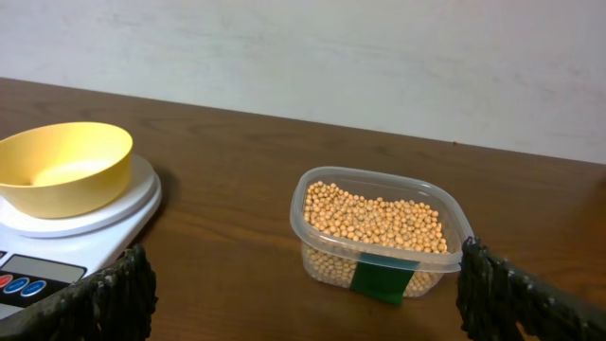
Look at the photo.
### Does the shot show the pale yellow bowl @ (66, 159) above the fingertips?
Yes.

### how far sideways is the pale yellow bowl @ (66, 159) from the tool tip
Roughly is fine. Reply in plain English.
The TCP must translate sideways to align with the pale yellow bowl @ (66, 159), by 25 centimeters to the left.

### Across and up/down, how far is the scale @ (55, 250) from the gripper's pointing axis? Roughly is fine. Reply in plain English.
To center the scale @ (55, 250) on the tool axis, the gripper moves 21 centimeters to the left and 10 centimeters down.

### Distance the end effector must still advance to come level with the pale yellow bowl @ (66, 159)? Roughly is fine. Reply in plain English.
Along the tool axis, the pale yellow bowl @ (66, 159) sits beyond the tool tip by 23 centimeters.

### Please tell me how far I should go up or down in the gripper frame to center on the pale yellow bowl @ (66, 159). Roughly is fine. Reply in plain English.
The TCP, moving up or down in the tool frame to center on the pale yellow bowl @ (66, 159), needs to go 6 centimeters down.

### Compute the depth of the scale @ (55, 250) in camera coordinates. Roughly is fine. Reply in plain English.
From the viewpoint of this photo, the scale @ (55, 250) is 26 centimeters away.

